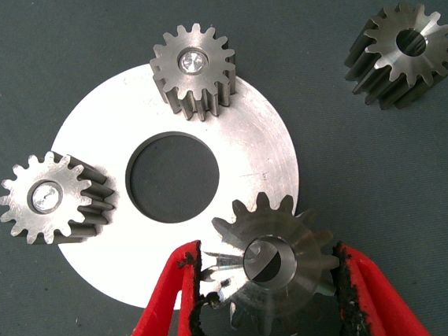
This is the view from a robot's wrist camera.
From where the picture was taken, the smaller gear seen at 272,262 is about 144 mm away.
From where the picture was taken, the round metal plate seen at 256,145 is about 172 mm away.
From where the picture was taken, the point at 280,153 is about 172 mm away.
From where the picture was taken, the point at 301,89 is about 188 mm away.
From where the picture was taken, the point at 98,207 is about 152 mm away.
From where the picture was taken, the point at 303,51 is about 194 mm away.
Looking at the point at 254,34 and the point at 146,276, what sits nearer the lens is the point at 146,276.
